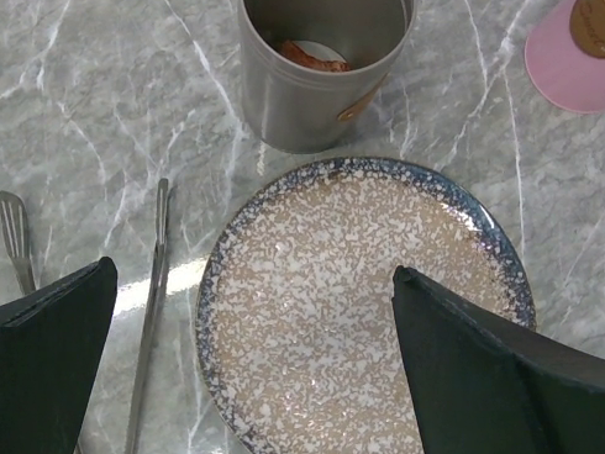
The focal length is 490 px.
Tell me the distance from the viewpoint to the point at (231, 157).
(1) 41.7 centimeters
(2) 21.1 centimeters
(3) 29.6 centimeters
1

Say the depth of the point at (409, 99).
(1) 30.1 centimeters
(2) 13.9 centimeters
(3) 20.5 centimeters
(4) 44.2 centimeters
4

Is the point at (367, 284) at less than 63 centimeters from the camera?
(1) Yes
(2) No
1

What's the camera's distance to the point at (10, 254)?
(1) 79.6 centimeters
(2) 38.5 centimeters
2

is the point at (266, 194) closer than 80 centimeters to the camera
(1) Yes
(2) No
1

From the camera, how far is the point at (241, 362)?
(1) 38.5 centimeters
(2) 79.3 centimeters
1

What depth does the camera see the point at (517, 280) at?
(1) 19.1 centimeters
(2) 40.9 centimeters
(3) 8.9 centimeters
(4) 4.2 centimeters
2

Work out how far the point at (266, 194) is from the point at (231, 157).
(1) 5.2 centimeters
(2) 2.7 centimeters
1

